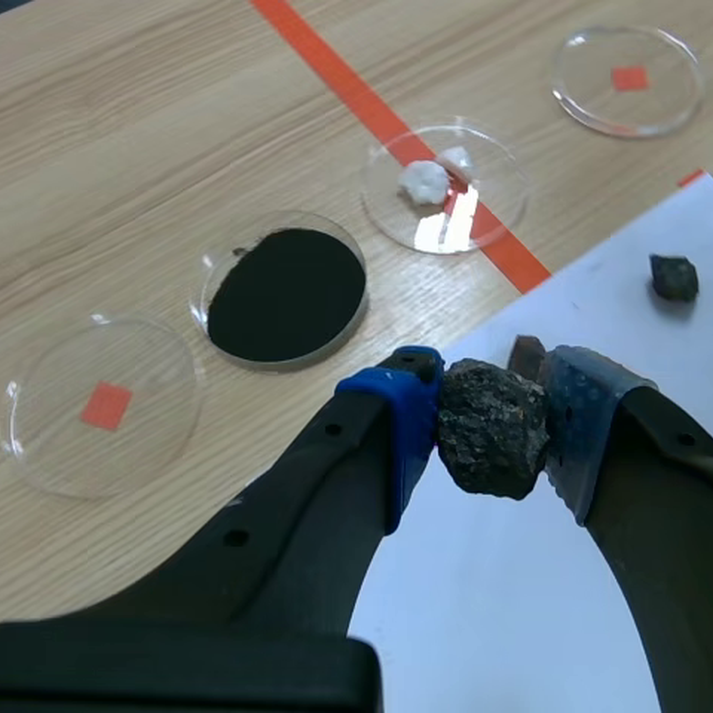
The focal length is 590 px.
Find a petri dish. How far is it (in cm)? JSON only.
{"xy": [630, 82], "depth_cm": 35.4}
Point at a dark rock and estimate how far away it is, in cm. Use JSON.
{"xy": [490, 419], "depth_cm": 13.0}
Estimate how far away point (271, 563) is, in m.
0.07
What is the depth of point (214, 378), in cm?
27.8
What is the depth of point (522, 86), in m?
0.35
